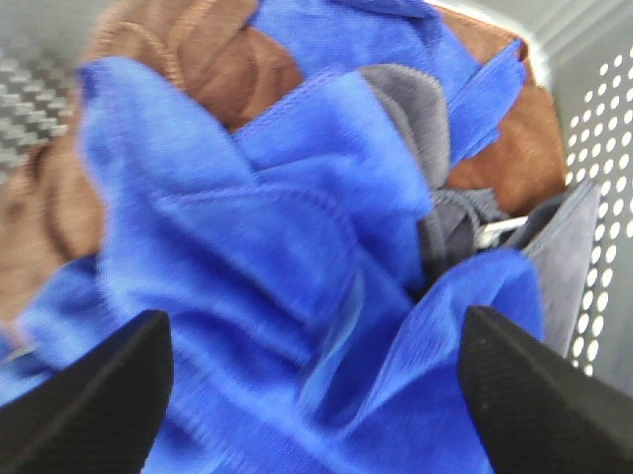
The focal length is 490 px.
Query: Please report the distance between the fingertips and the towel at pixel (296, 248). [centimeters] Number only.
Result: 5.6
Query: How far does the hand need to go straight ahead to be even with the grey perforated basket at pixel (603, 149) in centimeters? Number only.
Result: 12.0
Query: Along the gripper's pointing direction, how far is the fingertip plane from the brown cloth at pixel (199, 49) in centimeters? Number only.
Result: 14.4
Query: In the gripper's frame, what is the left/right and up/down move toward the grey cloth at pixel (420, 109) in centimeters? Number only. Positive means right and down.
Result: (5.5, -3.6)
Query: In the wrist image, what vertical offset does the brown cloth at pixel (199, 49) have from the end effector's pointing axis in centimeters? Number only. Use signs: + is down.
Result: -6.3
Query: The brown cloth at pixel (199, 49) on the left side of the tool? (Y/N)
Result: Y
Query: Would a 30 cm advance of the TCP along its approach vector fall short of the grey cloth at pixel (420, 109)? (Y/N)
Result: N
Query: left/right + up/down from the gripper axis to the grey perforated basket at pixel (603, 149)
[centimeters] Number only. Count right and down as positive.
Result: (13.5, -2.0)
